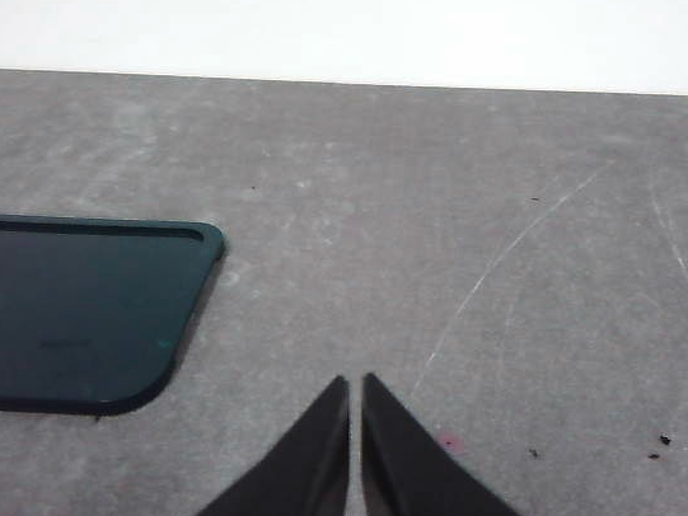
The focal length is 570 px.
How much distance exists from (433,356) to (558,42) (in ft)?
1.657

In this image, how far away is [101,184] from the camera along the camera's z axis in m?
0.457

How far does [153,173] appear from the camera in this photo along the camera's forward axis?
47.6 cm

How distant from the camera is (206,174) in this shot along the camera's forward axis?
479 millimetres

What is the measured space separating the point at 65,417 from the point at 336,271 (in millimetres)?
171

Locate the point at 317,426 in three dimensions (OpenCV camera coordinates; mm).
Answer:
(-5, 29, 97)

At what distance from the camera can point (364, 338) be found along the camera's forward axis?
12.30 inches

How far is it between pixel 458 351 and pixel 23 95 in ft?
1.849

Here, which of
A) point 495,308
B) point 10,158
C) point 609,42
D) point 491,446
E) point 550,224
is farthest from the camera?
point 609,42

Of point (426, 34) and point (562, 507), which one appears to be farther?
point (426, 34)

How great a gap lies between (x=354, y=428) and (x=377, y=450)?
0.172m

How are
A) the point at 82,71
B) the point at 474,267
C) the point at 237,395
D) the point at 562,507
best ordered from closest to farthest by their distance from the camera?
the point at 562,507 < the point at 237,395 < the point at 474,267 < the point at 82,71

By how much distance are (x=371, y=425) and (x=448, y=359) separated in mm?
210

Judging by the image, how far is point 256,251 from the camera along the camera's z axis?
383 millimetres

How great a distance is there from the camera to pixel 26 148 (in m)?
0.510

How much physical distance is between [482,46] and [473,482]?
0.660 meters

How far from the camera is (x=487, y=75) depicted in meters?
0.680

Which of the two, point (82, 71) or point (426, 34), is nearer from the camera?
point (426, 34)

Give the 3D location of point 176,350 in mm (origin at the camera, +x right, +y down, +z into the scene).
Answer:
(-85, 47, 292)

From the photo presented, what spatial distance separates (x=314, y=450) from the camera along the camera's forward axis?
3.49 inches

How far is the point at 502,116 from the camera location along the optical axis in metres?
0.617

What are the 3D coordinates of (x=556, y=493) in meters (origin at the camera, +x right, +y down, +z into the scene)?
(0.087, 0.097, 0.235)

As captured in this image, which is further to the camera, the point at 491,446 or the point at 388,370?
the point at 388,370
